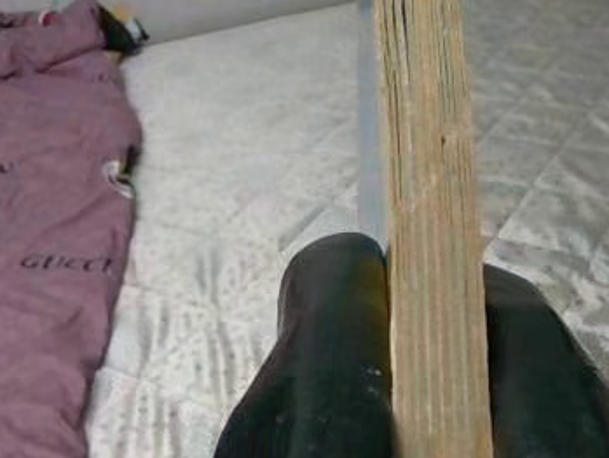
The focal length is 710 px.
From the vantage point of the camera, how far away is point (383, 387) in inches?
2.53

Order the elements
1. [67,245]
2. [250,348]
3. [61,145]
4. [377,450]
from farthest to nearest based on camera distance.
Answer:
[61,145] > [67,245] > [250,348] > [377,450]

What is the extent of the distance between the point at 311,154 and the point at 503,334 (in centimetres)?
81.6

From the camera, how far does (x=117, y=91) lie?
107.7cm

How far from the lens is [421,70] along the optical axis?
0.291 feet

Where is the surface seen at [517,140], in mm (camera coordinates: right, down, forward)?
(251, -104, 817)

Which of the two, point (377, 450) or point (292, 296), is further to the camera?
point (292, 296)

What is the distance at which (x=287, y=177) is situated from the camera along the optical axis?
848mm

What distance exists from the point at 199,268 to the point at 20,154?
36.6 centimetres

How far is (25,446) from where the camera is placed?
540 mm

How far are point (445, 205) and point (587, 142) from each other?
77.9 centimetres

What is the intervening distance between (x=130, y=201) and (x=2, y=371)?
0.275 metres

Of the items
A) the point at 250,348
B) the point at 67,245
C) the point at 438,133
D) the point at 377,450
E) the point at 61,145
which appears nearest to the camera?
the point at 377,450

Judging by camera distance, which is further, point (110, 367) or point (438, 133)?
point (110, 367)

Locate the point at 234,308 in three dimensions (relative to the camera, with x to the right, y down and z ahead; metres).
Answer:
(-0.064, 0.075, 0.669)

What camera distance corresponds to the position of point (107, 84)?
1.096m

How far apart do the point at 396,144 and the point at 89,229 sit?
755 millimetres

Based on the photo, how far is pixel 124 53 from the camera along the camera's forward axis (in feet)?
4.166

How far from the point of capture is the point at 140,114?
107.3cm

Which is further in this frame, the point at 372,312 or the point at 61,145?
the point at 61,145

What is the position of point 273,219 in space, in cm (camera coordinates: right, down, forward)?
(-3.3, -1.0, 78.0)

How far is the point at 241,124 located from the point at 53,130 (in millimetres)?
252

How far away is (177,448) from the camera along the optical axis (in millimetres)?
546
